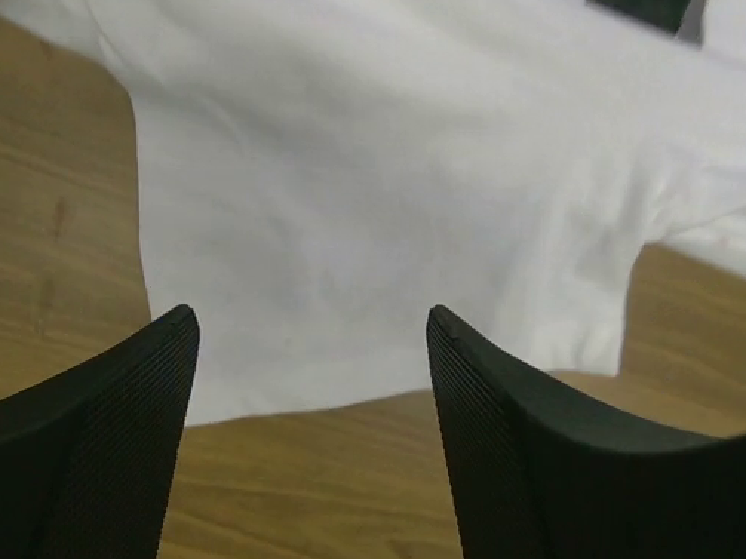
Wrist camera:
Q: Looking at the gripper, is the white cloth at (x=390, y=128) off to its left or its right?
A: right
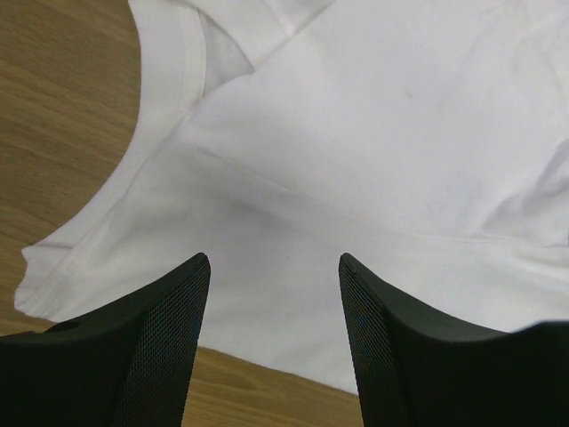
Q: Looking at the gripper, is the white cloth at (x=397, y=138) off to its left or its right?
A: right
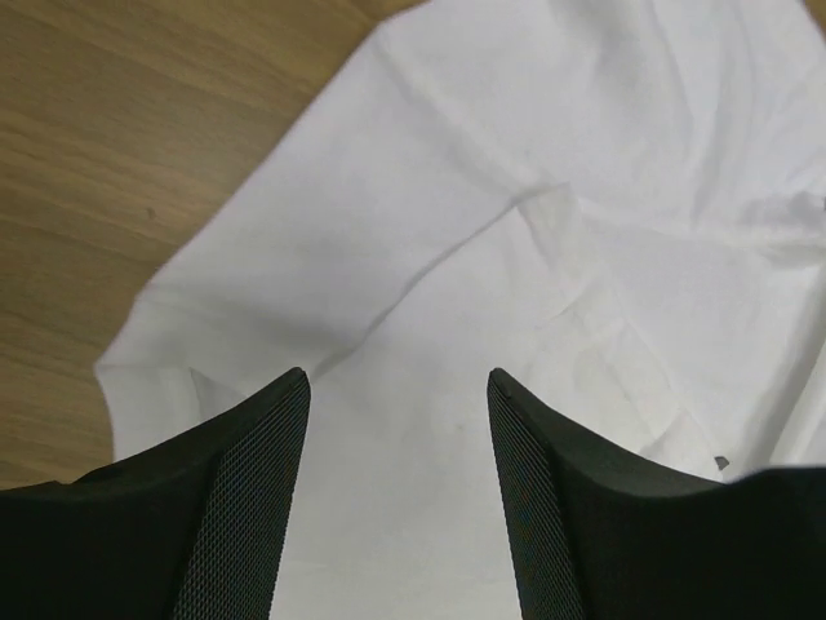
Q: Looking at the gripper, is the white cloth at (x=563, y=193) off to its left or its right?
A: right
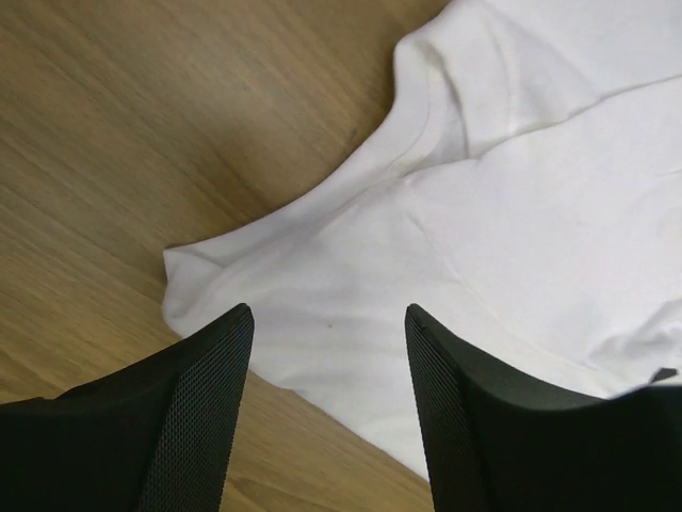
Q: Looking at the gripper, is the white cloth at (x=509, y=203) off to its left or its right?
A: right
